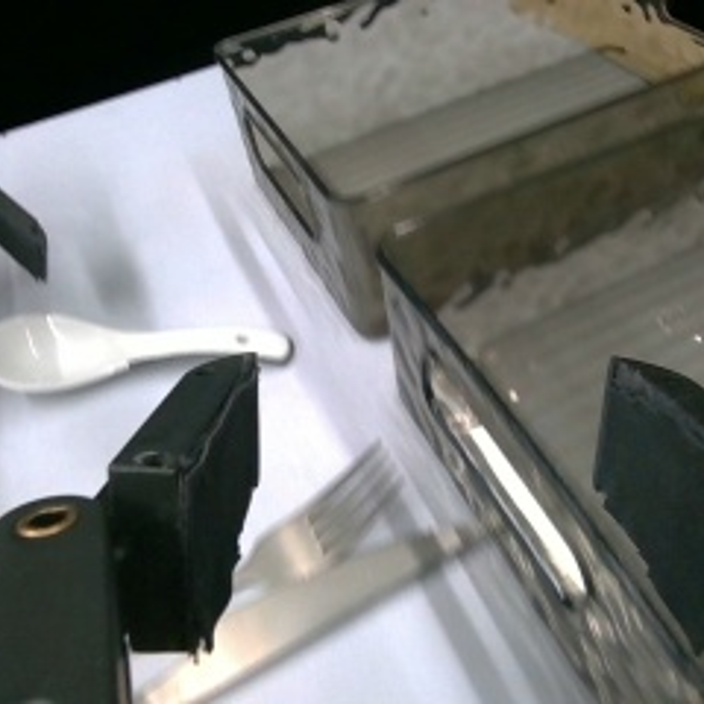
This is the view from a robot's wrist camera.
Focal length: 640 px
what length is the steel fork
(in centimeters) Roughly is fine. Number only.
6
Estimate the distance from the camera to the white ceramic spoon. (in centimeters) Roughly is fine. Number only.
29
